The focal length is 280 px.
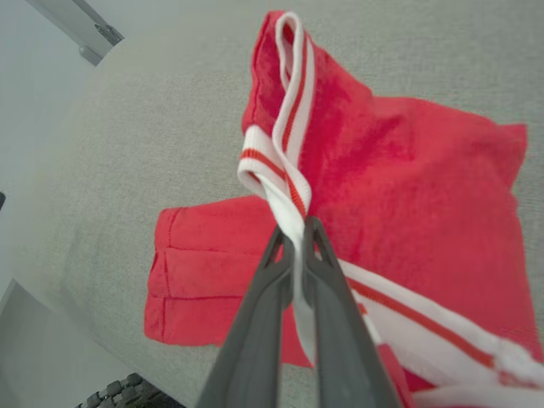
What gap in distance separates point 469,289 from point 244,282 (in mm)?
151

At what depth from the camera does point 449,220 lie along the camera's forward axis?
171mm

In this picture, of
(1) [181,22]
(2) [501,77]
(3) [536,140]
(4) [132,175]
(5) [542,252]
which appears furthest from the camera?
(1) [181,22]

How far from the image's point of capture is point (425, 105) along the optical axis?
0.195 meters

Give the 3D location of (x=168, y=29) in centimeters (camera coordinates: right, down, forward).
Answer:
(-16.1, -27.2, 43.6)

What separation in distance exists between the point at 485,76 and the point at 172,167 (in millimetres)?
295

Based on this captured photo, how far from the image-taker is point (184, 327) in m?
0.240

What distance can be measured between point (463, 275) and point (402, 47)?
205 mm

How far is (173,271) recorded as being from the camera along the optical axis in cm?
25.1

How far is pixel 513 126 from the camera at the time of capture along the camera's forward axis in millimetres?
183

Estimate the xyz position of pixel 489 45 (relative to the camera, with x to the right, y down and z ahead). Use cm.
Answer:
(18.0, -13.2, 21.6)

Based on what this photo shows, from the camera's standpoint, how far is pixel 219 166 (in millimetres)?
274

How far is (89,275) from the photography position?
30.9 centimetres

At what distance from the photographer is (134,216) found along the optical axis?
30.1cm

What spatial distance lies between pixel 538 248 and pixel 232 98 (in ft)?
0.950

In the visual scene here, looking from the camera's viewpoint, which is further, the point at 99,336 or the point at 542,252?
the point at 99,336

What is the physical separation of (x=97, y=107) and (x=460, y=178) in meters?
0.465

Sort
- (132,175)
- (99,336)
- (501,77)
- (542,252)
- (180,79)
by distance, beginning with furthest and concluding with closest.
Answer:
(180,79)
(132,175)
(99,336)
(501,77)
(542,252)

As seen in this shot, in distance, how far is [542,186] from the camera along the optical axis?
0.166 meters

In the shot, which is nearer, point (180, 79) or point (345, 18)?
point (345, 18)

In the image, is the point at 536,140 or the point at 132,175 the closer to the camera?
the point at 536,140

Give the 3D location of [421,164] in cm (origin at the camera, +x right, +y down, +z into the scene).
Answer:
(9.8, -2.6, 17.8)

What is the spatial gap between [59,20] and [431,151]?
123.2cm
